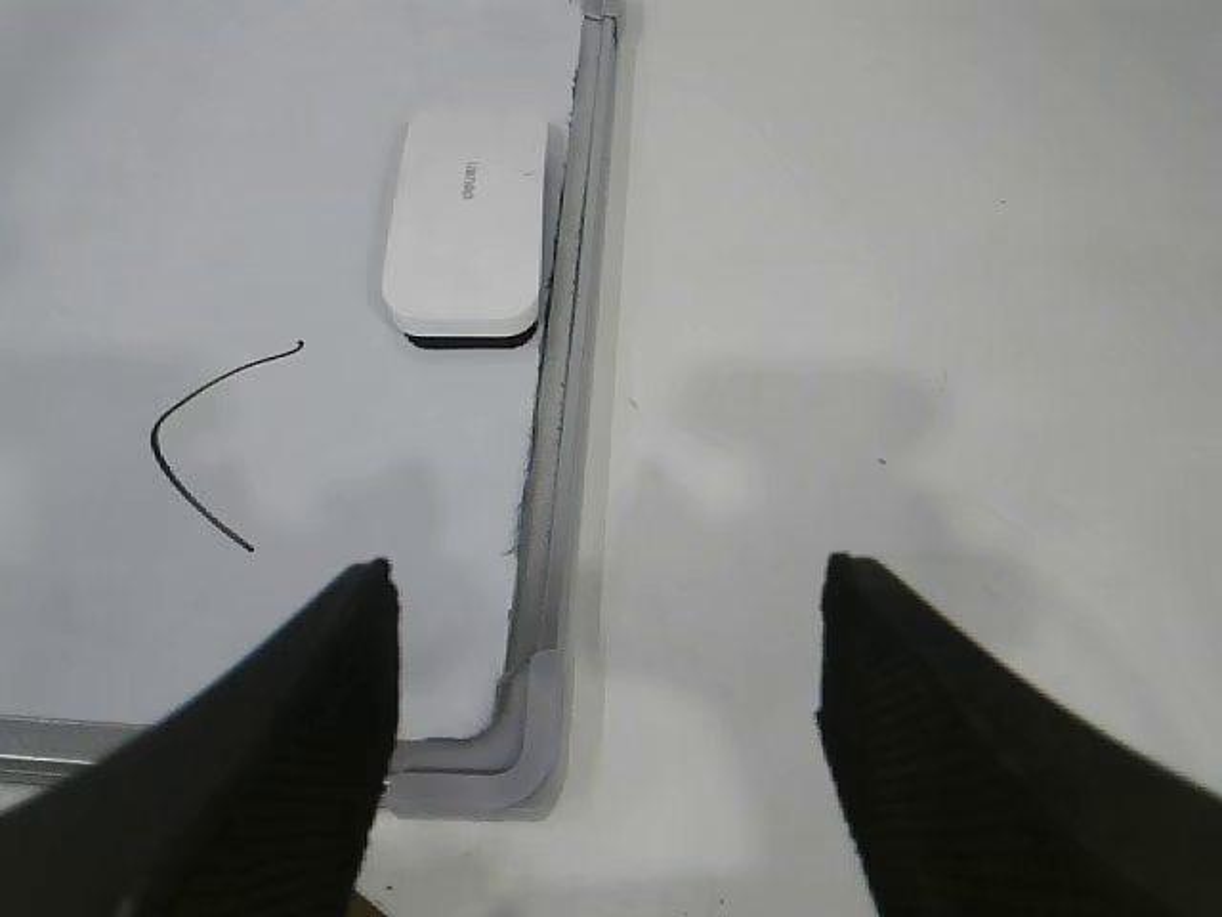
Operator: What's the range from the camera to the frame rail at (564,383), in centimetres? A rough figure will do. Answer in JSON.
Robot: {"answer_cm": 36}
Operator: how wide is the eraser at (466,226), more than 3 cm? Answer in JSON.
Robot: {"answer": true}
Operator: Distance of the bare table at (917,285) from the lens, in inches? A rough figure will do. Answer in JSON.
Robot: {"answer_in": 16}
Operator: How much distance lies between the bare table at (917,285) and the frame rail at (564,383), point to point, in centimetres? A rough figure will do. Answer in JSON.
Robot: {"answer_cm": 16}
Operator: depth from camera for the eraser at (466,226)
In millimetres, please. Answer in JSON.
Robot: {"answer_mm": 370}
